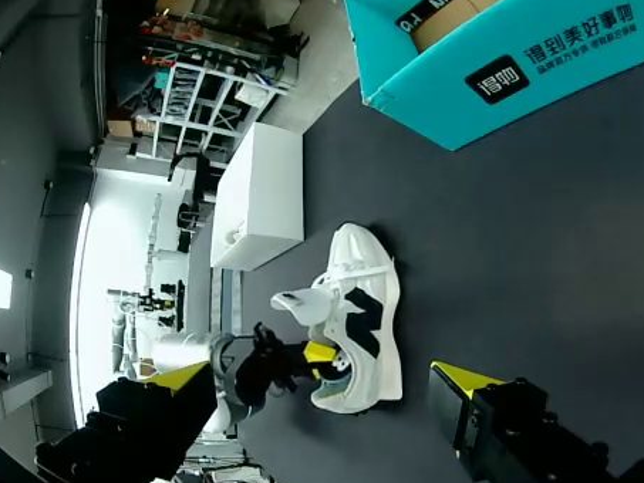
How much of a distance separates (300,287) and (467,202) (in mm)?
438

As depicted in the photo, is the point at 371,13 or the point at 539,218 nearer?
the point at 539,218

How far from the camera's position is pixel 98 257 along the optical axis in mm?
3853

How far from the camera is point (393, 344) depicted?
0.40 meters

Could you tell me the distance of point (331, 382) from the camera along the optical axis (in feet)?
1.31

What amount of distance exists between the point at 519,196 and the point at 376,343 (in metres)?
0.27

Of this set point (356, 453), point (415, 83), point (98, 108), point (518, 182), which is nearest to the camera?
point (415, 83)

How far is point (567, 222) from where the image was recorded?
22.7 centimetres

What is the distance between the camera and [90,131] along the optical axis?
359.7 cm

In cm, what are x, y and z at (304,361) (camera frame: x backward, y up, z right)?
(-40.2, -17.1, -2.5)

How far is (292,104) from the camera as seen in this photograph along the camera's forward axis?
308.9cm

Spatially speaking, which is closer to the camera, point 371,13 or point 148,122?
point 371,13

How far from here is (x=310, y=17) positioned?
10.456 ft

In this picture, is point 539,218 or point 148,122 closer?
point 539,218

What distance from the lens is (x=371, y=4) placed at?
38.8 cm

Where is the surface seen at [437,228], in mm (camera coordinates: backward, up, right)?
(-379, 19, 154)

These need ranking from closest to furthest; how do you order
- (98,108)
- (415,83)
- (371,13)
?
(415,83) → (371,13) → (98,108)

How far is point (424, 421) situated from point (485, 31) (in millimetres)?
452

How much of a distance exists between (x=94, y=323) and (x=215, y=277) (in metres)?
3.84

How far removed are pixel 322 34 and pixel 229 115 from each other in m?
2.01

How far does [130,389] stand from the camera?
2.58 inches

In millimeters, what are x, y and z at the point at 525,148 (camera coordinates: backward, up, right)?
(-275, 111, 233)

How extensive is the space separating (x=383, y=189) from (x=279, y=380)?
1.146ft
